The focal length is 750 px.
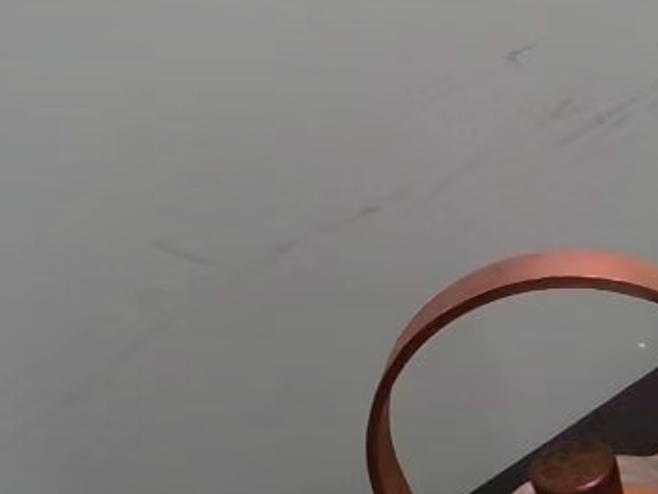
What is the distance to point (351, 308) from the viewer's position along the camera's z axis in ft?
1.508

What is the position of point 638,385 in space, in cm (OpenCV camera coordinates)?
(21.5, 9.7, 50.6)

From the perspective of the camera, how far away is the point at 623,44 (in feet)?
1.464

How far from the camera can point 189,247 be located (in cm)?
43.1

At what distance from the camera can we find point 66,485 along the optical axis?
1.509 ft

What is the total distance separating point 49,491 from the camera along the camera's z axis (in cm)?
45.9

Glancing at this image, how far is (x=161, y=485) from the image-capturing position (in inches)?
18.52

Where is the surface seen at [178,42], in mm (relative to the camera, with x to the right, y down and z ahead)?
(-79, -108, 399)

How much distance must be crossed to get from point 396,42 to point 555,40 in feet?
0.328

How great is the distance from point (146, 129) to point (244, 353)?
0.143 m

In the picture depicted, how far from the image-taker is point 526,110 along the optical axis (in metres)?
0.446

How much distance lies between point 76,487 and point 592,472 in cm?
34.5

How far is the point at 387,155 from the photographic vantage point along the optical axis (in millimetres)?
437

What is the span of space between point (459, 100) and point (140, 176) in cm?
18.6

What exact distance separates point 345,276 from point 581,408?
0.198 metres

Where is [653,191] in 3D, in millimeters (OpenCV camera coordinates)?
(216, -37, 478)

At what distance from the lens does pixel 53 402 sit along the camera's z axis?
17.49 inches

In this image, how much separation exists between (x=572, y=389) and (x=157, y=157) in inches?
12.29
